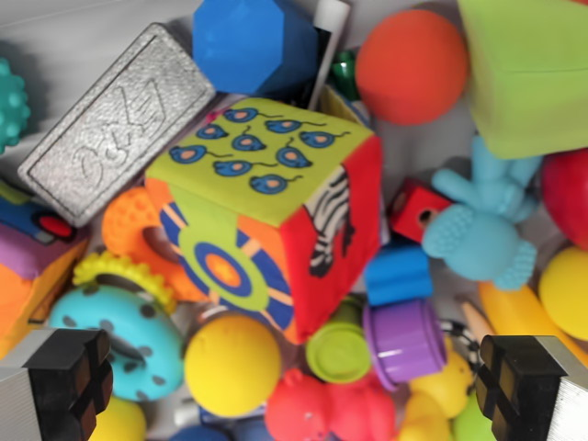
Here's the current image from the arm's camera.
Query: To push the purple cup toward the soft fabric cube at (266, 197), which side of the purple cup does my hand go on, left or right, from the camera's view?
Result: right
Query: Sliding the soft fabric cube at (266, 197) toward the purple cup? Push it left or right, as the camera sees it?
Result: right
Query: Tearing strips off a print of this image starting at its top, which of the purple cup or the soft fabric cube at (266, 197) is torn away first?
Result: the soft fabric cube
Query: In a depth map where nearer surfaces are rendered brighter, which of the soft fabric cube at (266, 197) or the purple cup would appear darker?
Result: the purple cup
